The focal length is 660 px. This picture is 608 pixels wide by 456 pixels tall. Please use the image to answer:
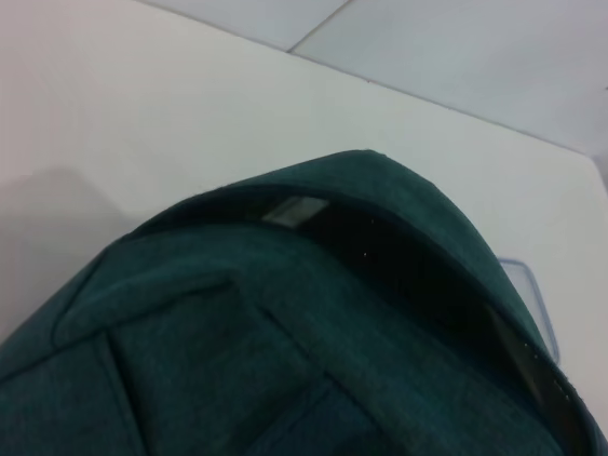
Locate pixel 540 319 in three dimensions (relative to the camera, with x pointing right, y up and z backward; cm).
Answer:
(23.3, -9.0, -65.3)

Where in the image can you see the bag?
[232,378]

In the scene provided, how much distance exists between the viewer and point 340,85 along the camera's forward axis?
0.55 m

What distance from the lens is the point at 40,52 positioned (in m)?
0.36

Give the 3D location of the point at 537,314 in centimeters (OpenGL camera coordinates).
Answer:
(22.9, -8.6, -65.2)

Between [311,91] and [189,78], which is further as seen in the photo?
[311,91]

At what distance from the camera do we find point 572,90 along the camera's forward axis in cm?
69.1

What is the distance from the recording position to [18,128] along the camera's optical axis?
32.9cm

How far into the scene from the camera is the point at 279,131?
0.47m

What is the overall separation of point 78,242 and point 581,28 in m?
0.46

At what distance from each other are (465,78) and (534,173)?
0.20 m

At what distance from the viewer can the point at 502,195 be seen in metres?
0.69

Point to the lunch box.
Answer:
(536, 303)

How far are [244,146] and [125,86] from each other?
0.291 feet

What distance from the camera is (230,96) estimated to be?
0.45 metres

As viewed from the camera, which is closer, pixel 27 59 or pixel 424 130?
pixel 27 59

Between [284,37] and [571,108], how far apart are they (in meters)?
0.40

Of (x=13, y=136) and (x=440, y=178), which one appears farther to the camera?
(x=440, y=178)

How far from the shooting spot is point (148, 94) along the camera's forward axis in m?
0.40
